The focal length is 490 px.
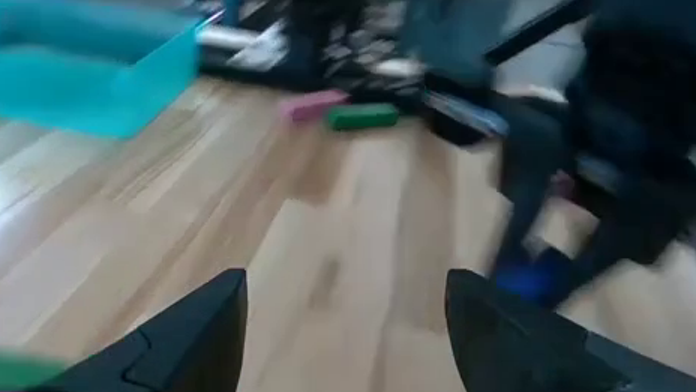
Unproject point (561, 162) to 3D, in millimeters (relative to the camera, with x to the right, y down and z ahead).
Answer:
(87, -13, 207)

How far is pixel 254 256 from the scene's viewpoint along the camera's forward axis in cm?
31.8

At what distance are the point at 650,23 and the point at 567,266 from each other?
0.291 ft

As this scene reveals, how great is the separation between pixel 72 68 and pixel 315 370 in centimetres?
31.2

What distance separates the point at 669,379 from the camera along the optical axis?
0.065 meters

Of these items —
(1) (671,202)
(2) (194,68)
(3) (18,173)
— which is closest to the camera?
(1) (671,202)

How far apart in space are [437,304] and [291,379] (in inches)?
4.23

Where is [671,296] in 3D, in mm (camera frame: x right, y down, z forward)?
(220, 69, 347)

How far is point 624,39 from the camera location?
0.592ft

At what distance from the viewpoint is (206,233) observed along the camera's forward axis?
1.076 feet

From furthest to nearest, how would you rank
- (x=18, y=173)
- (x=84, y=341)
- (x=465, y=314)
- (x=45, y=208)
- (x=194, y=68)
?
(x=194, y=68) > (x=18, y=173) > (x=45, y=208) > (x=84, y=341) > (x=465, y=314)

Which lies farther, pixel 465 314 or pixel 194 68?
pixel 194 68

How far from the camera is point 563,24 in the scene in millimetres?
475

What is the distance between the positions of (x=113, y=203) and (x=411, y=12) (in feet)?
4.545

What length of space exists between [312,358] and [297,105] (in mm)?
296

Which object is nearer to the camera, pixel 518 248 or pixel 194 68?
pixel 518 248

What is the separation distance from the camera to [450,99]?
9.77 inches

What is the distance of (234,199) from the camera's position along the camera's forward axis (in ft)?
1.205

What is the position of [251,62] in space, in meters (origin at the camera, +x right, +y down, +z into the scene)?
(-0.111, -0.152, 0.552)

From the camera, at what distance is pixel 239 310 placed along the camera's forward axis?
91 mm

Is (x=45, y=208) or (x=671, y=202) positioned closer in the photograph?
(x=671, y=202)

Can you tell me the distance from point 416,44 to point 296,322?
1522mm

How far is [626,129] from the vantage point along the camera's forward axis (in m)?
0.201
